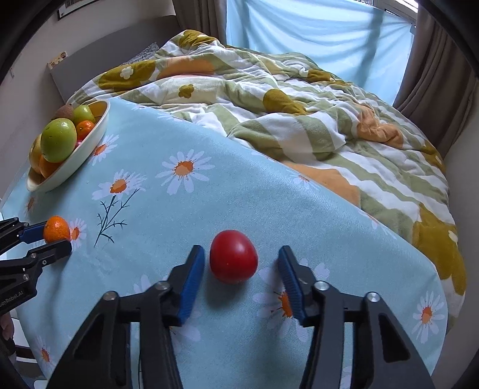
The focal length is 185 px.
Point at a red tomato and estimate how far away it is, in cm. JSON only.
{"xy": [233, 255], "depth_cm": 10.2}
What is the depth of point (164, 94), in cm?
58.2
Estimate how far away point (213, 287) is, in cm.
11.5
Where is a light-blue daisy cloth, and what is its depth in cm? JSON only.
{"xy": [209, 195], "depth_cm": 15.2}
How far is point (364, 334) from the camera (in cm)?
4.7
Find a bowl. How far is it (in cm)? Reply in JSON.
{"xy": [99, 128], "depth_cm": 17.7}
